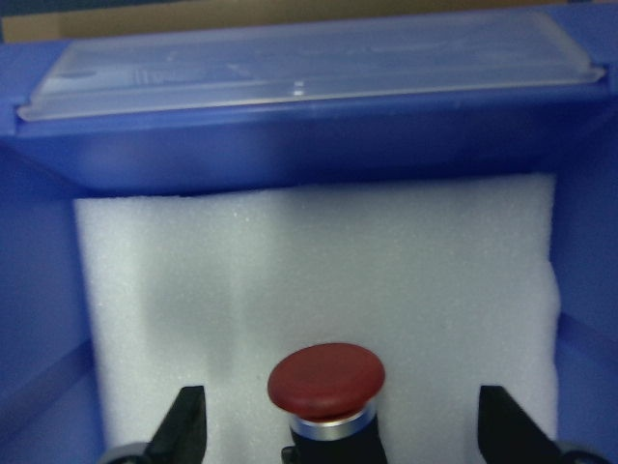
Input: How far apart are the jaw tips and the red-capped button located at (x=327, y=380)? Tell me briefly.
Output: Looks like 0.8cm.
